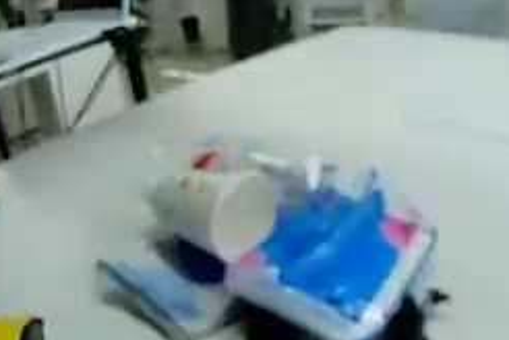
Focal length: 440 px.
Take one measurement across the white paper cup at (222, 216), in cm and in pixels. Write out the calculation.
Physical size ≈ 9.1 cm
Edges: (158, 216), (274, 216)
Size in pixels = 274 - 158 = 116 px
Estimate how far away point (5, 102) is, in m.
2.07
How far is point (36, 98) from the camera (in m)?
2.01
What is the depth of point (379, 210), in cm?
31.8
